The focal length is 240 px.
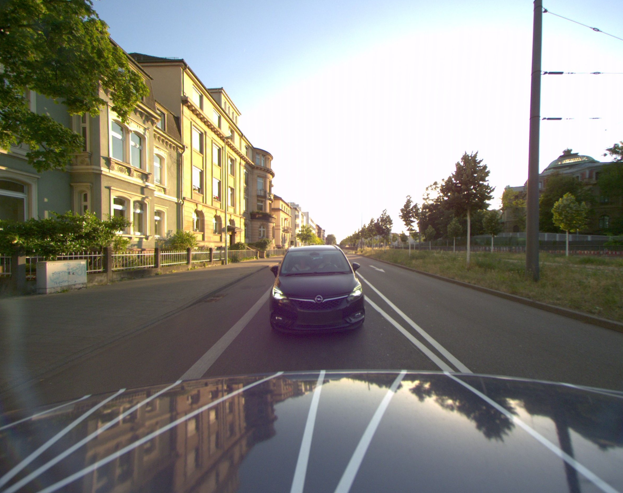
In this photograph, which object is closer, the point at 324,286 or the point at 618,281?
the point at 324,286

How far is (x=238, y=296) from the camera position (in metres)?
8.75

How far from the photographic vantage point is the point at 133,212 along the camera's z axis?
46.6 ft

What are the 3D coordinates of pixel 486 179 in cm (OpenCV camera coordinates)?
(839, -318, 1105)

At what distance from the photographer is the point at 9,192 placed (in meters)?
11.2

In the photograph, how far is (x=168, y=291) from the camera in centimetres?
904

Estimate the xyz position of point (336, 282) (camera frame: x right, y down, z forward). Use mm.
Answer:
(498, 706, 4613)

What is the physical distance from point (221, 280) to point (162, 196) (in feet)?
33.2

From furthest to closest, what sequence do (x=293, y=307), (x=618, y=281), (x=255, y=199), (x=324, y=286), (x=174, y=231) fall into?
(x=255, y=199), (x=174, y=231), (x=618, y=281), (x=324, y=286), (x=293, y=307)

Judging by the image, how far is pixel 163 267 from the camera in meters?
13.2

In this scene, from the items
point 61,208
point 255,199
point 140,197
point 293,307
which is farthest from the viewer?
point 255,199

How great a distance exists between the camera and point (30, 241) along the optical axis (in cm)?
744

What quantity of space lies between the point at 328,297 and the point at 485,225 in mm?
35419

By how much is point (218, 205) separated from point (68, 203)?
14786 millimetres

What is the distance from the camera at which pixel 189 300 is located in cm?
782

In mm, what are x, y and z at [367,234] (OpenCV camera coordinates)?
(10030, -2044, 41630)

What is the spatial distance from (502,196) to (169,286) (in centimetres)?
7273

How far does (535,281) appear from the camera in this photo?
7838 millimetres

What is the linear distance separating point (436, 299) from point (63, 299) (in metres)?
11.3

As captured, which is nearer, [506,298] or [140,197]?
[506,298]

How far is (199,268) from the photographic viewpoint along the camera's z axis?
52.3 feet

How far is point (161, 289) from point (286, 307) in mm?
7730

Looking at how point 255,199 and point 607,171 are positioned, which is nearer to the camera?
point 255,199
